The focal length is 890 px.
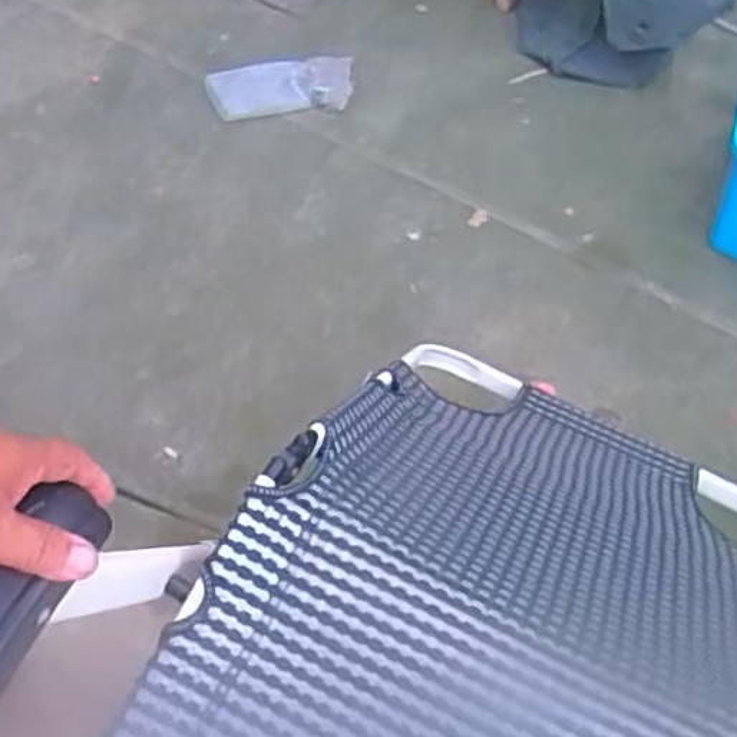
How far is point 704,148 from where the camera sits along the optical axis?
151.2 centimetres

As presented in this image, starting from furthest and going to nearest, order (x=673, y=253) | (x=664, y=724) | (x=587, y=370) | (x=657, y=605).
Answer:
(x=673, y=253) → (x=587, y=370) → (x=657, y=605) → (x=664, y=724)

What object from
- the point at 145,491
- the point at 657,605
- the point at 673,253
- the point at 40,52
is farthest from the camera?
the point at 40,52

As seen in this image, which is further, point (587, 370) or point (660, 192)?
point (660, 192)

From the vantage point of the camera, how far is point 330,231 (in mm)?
1396

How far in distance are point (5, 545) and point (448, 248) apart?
104.3 cm

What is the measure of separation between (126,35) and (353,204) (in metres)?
0.598

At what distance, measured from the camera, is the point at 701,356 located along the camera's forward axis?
1305 mm

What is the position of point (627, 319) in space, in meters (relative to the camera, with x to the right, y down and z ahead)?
(0.377, -0.073, 1.322)

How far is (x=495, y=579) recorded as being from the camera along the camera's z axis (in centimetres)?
71.1

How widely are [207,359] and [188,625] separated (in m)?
0.648

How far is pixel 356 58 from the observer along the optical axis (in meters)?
1.602

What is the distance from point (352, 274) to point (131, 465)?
43.4 centimetres

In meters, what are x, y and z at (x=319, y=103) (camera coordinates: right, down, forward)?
(-0.087, -0.466, 1.548)

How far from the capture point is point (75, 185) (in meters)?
1.425

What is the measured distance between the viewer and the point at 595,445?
41.08 inches

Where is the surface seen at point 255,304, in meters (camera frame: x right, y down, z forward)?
(-0.164, -0.093, 1.289)

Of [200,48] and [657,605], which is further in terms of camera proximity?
[200,48]

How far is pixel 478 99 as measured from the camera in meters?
1.580

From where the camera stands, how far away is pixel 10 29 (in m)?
1.624

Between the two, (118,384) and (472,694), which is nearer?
(472,694)

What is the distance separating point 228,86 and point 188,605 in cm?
112.0

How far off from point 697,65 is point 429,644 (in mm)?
1412
